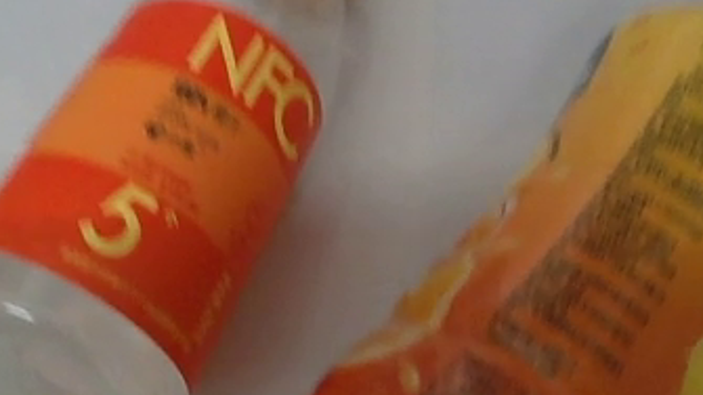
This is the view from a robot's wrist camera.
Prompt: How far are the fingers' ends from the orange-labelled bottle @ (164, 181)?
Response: 7.5 centimeters

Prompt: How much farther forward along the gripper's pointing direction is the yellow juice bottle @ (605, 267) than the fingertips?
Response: 4.1 centimeters

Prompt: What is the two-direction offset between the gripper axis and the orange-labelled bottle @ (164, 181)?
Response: 2.2 centimeters left and 2.0 centimeters down

